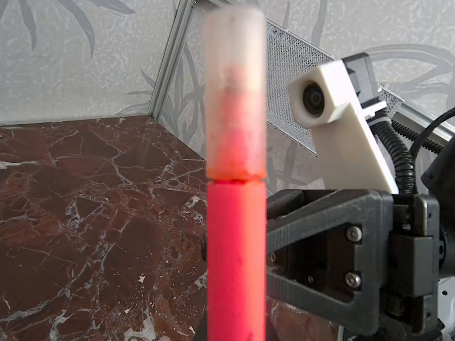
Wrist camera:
[request] open gripper how much for the probably slick translucent pinkish cap at column 235, row 31? Roughly is fine.
[reply] 13 millimeters
[request] What's the camera depth reading for the probably slick translucent pinkish cap at column 235, row 31?
[A] 55 millimeters [B] 14 millimeters [C] 27 millimeters
[reply] A
